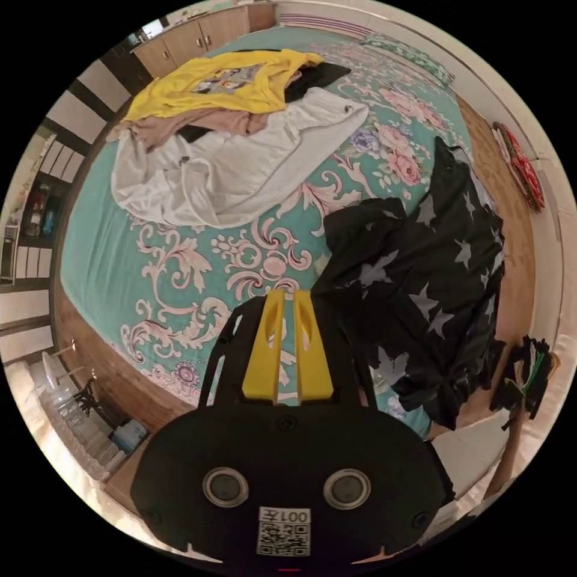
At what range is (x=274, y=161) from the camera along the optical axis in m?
0.228

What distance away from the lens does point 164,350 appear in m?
0.245

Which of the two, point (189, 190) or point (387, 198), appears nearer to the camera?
point (189, 190)

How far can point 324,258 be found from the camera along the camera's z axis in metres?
0.250

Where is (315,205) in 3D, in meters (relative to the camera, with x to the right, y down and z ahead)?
(0.040, -0.135, 0.242)

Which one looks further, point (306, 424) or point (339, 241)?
point (339, 241)

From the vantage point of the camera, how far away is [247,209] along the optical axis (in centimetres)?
23.4

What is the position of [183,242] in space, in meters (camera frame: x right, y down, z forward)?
(-0.177, -0.084, 0.241)

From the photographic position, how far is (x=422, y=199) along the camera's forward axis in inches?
9.77

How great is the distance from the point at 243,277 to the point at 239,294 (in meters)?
0.027

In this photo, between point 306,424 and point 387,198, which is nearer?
point 306,424

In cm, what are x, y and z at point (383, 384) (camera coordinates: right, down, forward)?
(17.2, 16.8, 25.8)

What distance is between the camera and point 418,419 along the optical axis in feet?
0.867

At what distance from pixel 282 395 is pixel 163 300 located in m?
0.258

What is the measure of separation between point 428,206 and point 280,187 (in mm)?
286

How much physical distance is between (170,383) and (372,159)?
1.879 feet

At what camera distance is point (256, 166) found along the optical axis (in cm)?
22.8

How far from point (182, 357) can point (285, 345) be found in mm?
183

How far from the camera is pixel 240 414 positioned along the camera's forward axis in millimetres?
48

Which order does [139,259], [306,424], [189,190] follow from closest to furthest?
[306,424], [189,190], [139,259]

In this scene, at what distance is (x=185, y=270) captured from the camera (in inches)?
9.59

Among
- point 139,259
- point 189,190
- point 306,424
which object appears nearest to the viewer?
point 306,424

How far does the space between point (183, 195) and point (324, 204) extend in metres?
0.218
